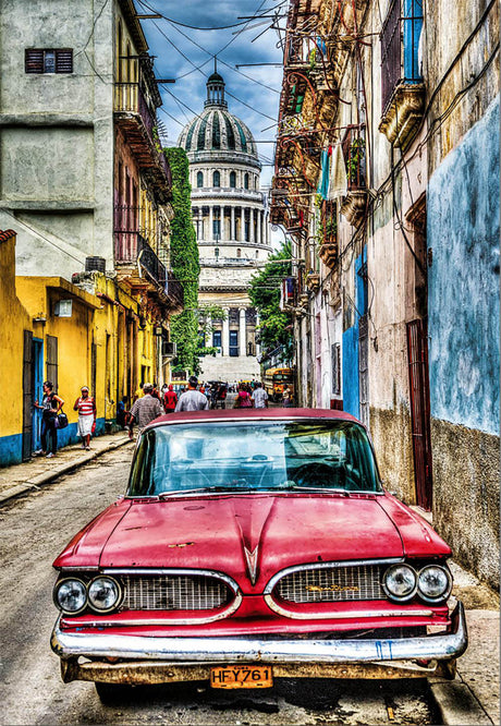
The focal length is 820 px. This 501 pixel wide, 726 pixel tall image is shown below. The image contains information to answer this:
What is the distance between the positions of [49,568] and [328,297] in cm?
1410

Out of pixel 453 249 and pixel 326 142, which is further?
pixel 326 142

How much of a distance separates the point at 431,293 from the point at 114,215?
19.4 meters

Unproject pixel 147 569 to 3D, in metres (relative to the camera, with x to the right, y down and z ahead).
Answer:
(-0.45, 0.90, 3.54)

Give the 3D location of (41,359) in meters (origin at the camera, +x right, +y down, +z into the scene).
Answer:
(-4.60, -0.08, 17.98)

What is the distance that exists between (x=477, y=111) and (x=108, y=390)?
790 inches

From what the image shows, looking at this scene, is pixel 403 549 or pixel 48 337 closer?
pixel 403 549

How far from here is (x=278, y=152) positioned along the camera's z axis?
2267 centimetres

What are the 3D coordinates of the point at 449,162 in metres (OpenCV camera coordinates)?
(1.67, -1.68, 6.87)

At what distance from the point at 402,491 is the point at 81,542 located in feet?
22.2

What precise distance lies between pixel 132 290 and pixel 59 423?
41.3 ft

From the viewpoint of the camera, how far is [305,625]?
3424 mm

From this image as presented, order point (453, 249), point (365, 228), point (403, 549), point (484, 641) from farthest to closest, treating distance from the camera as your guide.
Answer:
point (365, 228)
point (453, 249)
point (484, 641)
point (403, 549)

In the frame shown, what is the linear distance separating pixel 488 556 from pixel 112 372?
20898mm

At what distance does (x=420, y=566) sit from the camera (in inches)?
141

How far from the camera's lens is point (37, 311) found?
17781 millimetres

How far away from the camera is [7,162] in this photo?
84.2 ft

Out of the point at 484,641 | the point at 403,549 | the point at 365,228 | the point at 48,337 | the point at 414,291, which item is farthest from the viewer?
the point at 48,337

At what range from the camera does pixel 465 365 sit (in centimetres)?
636

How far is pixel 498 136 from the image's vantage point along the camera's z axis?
5383mm

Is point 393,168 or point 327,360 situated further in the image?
point 327,360

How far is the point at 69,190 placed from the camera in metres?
25.6

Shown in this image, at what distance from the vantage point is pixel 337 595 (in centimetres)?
354
